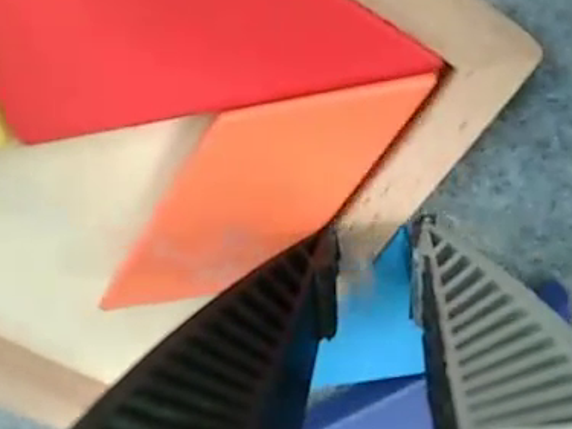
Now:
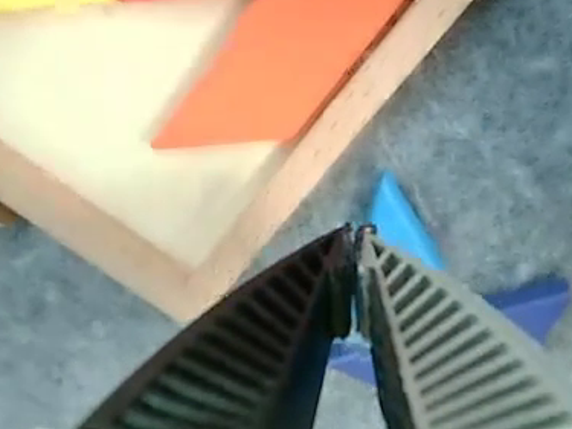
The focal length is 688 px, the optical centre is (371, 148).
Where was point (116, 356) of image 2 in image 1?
out of view
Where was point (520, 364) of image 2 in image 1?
on the gripper
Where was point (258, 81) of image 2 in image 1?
[223, 224]
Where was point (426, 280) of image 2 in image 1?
on the gripper
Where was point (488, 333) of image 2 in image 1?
on the gripper
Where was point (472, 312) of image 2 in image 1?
on the gripper
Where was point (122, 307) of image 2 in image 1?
out of view
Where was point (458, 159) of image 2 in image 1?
hidden
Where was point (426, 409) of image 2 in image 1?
on the gripper
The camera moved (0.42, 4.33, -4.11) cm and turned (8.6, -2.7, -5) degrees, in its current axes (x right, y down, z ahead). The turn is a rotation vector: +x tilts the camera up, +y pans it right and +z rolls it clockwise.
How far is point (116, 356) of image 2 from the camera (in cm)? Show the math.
In image 1: out of view, so can't triangulate
Depth ~ 19.6 cm
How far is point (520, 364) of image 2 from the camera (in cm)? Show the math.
In image 1: it moves with the camera, so can't triangulate
Depth ~ 9.0 cm
